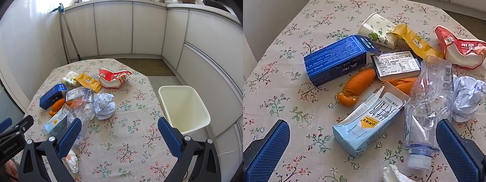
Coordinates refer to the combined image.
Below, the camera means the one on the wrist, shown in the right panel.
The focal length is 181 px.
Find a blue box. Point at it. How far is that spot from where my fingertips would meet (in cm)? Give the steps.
Where the fingertips would meet: pixel (363, 119), depth ≈ 13.1 cm
Blue box: pixel (334, 59), depth ≈ 31.2 cm
Ahead = object depth - fingertip depth = 31.2 - 13.1 = 18.1 cm
Right of the fingertips ≈ -5.0 cm
Down from the fingertips ≈ -5.6 cm
Distance = √(ahead² + right² + down²) = √(18.1² + (-5.0)² + (-5.6)²) = 19.6 cm
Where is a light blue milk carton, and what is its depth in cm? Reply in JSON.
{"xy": [368, 125], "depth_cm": 24.8}
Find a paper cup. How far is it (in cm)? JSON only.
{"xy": [378, 30], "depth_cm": 39.6}
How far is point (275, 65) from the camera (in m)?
0.36
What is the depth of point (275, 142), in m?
0.09
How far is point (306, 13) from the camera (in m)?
0.51
